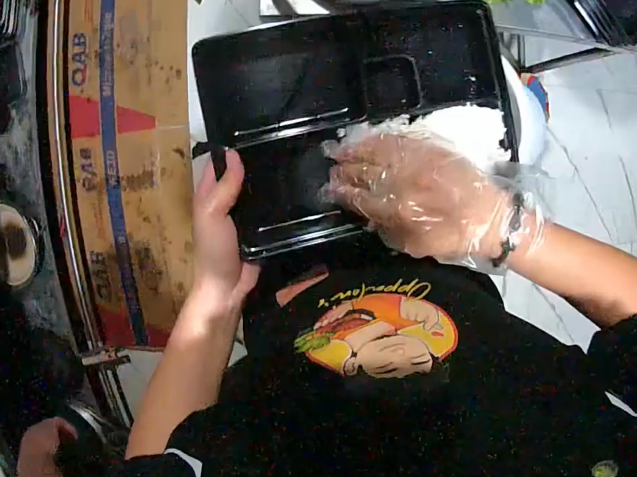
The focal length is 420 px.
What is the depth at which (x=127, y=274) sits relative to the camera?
135.6 centimetres

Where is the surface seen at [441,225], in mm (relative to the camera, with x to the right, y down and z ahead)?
(88, -8, 290)

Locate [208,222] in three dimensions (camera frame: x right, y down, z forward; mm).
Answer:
(-85, -12, 315)

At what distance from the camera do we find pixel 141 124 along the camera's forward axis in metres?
1.256

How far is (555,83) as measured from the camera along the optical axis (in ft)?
3.780

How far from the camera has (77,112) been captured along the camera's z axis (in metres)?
1.225

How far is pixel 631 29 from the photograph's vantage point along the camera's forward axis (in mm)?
404

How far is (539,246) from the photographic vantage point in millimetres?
286

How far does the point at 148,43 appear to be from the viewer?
1186 millimetres

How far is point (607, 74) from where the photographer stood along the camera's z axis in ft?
3.641

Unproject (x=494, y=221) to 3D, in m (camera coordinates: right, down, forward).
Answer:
(0.130, -0.011, 0.289)

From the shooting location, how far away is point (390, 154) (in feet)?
0.997
